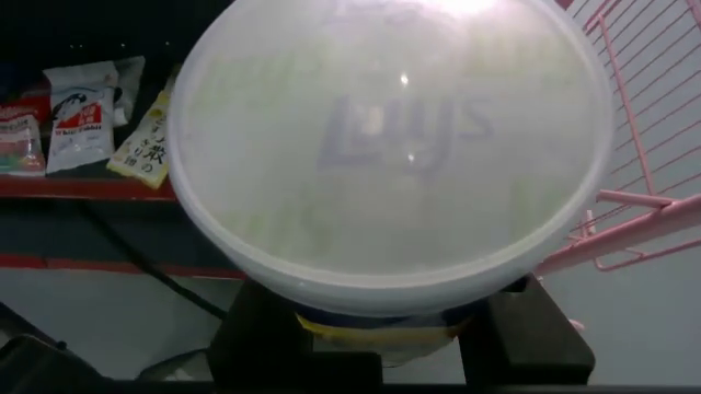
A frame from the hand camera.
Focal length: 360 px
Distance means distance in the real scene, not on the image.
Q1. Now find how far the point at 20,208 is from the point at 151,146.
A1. About 82.7 centimetres.

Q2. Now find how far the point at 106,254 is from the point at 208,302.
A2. About 37.0 centimetres.

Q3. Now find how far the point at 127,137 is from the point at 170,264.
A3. About 44.7 centimetres.

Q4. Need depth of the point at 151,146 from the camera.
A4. About 66.0 centimetres.

